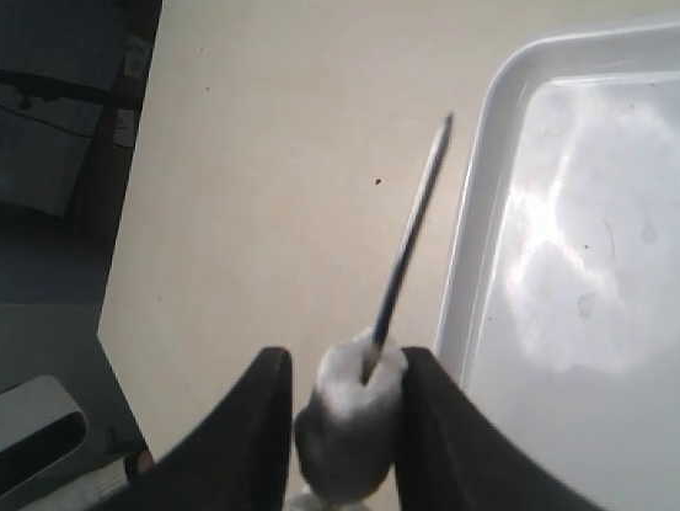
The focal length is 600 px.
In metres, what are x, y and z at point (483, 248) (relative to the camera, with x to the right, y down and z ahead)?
(0.063, -0.003, 0.265)

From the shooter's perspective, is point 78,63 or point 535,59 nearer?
point 535,59

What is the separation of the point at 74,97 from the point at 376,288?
1.360 metres

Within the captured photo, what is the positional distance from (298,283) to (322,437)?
300 millimetres

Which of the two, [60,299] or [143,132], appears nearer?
[143,132]

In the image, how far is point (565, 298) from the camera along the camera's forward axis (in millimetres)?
229

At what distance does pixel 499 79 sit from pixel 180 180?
44.3cm

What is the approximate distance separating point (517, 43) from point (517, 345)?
13.1cm

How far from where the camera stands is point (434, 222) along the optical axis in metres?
0.297

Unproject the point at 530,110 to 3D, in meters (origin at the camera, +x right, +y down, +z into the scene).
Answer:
(0.080, -0.061, 0.251)

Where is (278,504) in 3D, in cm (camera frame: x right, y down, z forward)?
(-1.0, 4.1, 10.3)

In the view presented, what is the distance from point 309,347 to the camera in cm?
38.4

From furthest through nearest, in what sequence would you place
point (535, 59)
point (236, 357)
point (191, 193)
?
point (191, 193), point (236, 357), point (535, 59)

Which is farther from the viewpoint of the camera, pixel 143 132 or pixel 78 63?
pixel 78 63

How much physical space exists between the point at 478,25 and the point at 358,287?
0.500ft

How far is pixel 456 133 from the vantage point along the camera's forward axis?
290 millimetres

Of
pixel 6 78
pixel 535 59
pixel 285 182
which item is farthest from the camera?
pixel 6 78

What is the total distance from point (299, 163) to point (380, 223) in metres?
0.110

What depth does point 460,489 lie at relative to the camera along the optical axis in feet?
0.236

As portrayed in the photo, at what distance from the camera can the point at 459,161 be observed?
0.940 feet

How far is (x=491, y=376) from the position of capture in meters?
0.256

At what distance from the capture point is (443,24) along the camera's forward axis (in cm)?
30.7

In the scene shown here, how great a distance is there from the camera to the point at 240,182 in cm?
50.1
